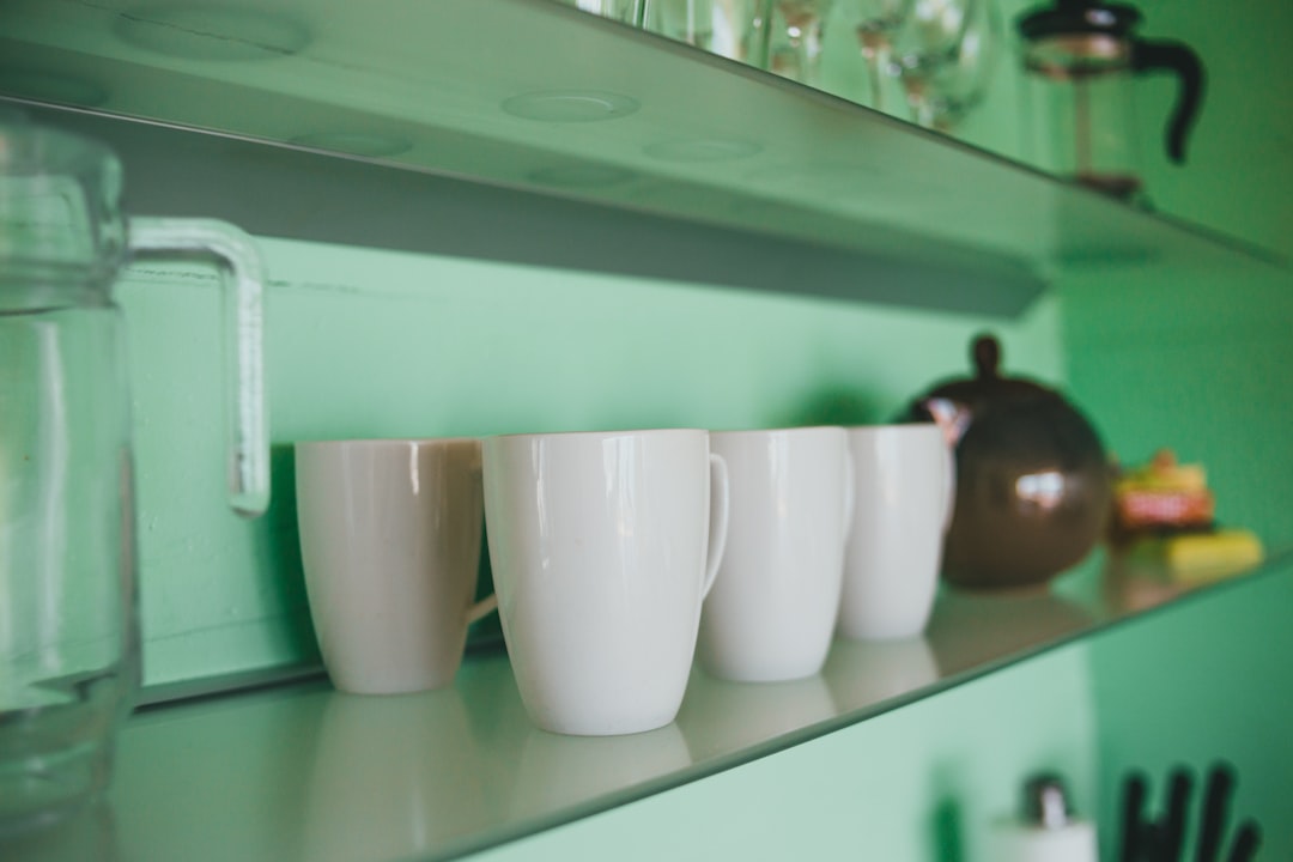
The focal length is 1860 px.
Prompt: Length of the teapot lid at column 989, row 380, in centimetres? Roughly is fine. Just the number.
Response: 7

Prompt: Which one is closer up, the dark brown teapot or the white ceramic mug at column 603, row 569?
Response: white ceramic mug

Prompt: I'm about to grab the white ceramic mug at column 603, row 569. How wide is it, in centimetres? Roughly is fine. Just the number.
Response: 9

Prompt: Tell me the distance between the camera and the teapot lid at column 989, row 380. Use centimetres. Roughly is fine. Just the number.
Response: 107

